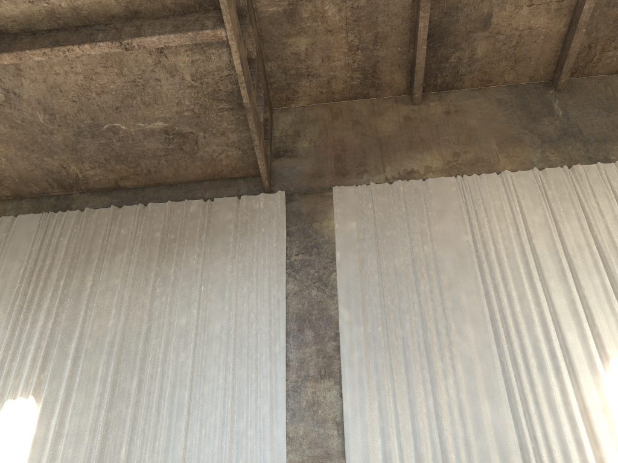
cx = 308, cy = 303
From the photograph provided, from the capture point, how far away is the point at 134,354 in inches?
363

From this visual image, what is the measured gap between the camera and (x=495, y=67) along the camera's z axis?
11.8m

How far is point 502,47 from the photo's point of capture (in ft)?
37.5

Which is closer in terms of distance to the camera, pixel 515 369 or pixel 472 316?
pixel 515 369

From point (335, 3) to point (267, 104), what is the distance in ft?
8.02

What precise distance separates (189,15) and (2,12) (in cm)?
294

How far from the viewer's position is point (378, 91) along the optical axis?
12.3 m

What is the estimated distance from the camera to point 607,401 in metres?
7.94

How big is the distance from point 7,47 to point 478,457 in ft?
31.7

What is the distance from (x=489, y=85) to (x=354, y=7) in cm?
373

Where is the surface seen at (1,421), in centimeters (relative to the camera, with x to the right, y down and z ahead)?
(-508, 195, 877)

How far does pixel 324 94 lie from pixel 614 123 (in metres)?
6.30

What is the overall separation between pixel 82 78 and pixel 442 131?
7.28 meters

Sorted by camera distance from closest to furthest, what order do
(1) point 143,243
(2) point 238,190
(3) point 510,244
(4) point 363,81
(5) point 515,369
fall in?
(5) point 515,369, (3) point 510,244, (1) point 143,243, (2) point 238,190, (4) point 363,81

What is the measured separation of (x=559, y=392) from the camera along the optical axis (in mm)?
8130

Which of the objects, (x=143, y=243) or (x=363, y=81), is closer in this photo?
(x=143, y=243)

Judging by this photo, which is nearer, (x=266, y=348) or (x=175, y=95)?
(x=266, y=348)

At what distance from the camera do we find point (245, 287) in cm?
970

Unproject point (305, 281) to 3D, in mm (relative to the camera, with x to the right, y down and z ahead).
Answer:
(-62, -397, 9867)

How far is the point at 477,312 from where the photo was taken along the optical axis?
8973 mm

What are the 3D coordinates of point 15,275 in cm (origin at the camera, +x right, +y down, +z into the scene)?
(-578, -54, 1044)

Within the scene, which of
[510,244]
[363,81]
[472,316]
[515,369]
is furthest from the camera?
[363,81]

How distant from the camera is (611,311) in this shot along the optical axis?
8749 mm
